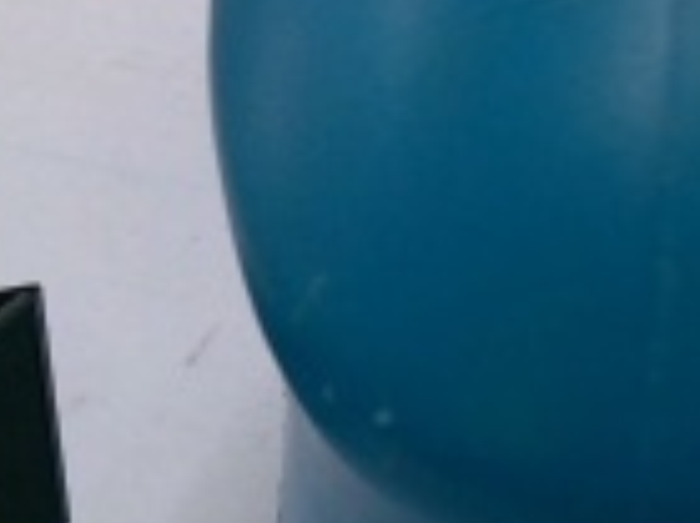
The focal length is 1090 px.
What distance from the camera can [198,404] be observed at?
0.250m

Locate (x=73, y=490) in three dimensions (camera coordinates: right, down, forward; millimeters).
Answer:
(-57, 48, 231)

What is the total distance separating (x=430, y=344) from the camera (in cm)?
5.7

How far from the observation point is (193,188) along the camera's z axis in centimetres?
31.5

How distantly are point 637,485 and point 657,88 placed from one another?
0.021 metres

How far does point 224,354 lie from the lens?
263mm

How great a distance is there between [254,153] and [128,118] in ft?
0.948

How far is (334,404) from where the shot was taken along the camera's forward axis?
0.061m

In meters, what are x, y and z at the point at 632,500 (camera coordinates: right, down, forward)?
(0.015, 0.013, 0.056)

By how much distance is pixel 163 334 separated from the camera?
0.268 metres

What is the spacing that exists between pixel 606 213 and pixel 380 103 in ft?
0.044

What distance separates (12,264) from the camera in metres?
0.289

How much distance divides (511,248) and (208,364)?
0.687 feet

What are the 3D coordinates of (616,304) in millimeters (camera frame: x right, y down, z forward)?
(14, 2, 55)

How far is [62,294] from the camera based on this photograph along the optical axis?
0.279 meters

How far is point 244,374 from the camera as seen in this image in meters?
0.258
